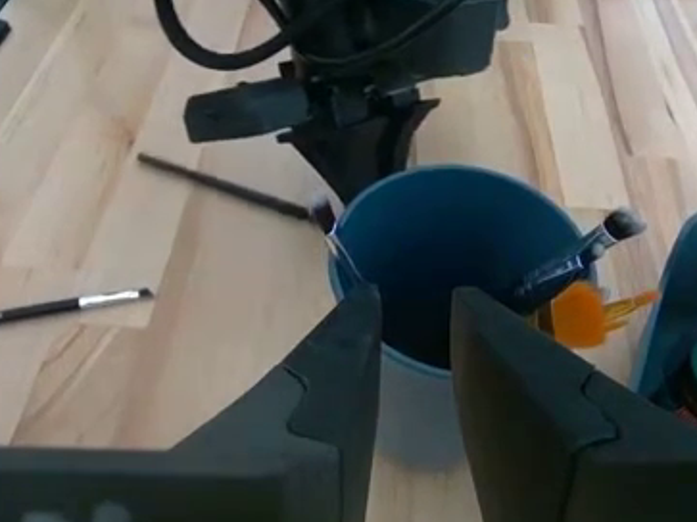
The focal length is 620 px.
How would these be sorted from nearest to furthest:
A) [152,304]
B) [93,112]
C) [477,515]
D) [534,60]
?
[477,515] < [152,304] < [93,112] < [534,60]

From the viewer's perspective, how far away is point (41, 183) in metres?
0.38

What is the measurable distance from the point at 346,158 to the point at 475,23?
0.09 meters

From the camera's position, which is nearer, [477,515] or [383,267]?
[383,267]

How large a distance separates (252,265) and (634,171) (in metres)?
0.25

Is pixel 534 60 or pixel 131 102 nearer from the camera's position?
pixel 131 102

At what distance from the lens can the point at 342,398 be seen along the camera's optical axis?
67 millimetres

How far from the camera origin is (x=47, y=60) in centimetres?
45.7

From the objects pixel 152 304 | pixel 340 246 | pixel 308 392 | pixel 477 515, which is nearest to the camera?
pixel 308 392

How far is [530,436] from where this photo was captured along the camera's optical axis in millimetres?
71

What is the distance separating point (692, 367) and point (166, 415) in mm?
227

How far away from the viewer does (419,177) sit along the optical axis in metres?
0.22

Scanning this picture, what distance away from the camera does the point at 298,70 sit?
30.1 centimetres

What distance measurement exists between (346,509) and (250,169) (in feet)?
1.11

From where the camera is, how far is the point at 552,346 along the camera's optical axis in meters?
0.08

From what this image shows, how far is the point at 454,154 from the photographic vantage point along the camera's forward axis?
0.40 m

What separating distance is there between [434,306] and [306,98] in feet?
0.38

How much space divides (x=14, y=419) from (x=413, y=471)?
185mm

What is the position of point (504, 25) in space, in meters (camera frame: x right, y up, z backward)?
(0.077, 0.116, -0.303)

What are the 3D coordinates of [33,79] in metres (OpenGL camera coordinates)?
(-0.224, 0.129, -0.444)

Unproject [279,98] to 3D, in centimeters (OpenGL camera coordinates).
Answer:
(-3.0, 7.1, -27.1)

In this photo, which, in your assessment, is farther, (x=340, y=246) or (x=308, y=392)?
(x=340, y=246)

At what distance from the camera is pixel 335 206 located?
37.4cm
